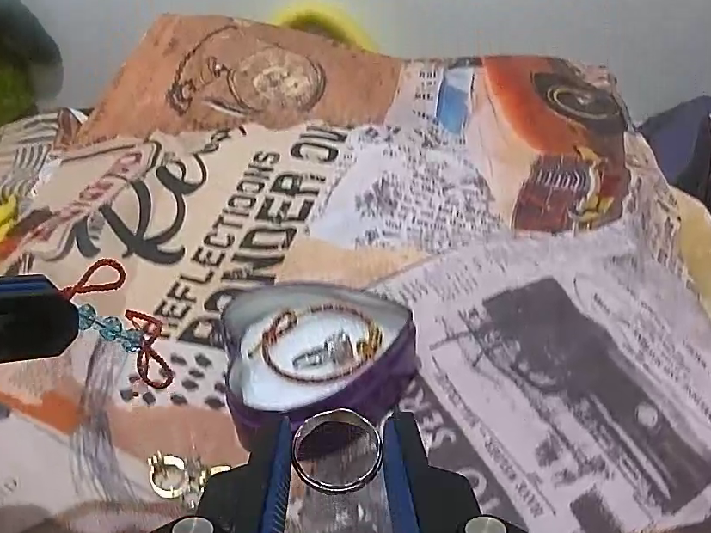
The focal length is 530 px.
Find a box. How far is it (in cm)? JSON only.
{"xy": [398, 373], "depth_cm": 25.8}
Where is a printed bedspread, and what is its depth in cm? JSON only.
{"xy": [561, 334], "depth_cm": 28.3}
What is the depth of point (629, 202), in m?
0.426
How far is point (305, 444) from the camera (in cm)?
22.9
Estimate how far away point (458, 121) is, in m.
0.672
